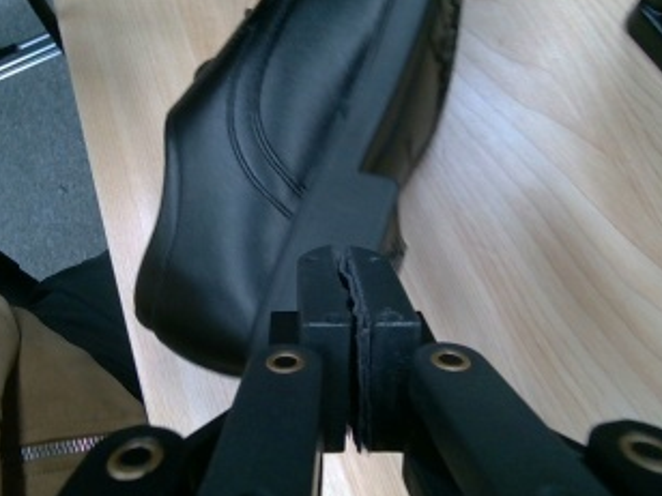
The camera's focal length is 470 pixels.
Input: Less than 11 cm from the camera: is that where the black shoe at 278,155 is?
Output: no
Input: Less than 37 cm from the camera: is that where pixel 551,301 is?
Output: yes
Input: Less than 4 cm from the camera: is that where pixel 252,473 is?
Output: no
